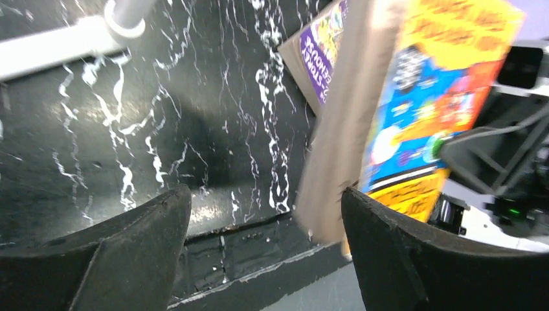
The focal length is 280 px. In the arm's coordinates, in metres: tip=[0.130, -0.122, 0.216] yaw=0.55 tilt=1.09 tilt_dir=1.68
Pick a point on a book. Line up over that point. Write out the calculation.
Book: at (422, 52)
Where the gripper would land: (148, 182)
Gap right in the image: about 0.092 m
Gap up in the image: about 0.087 m
Image right, in the arm's axes = (cos(yaw), sin(yaw)) = (cos(0.55), sin(0.55)) = (0.853, 0.523)
Image up, in the arm's axes = (-sin(yaw), cos(yaw)) = (-0.523, 0.853)
Move = gap right * image right + gap up * image up = 0.092 * (0.853, 0.523) + 0.087 * (-0.523, 0.853) = (0.033, 0.122) m
New position = tip + move = (0.130, -0.122) + (0.033, 0.122) = (0.163, 0.000) m
Distance to move = sqrt(0.033^2 + 0.122^2) = 0.126 m
Lined up before the move (within 0.02 m)? 0.126 >= 0.02, so no
